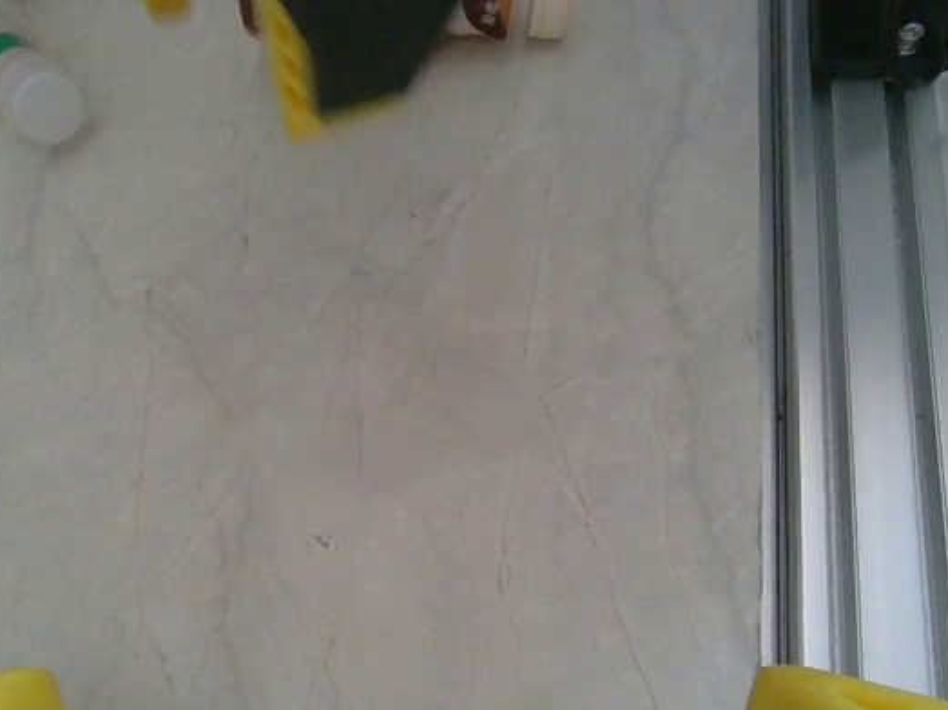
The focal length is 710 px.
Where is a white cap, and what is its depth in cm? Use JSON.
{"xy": [38, 98], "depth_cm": 36.1}
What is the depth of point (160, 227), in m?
0.362
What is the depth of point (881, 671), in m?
0.236
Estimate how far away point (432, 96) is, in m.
0.363
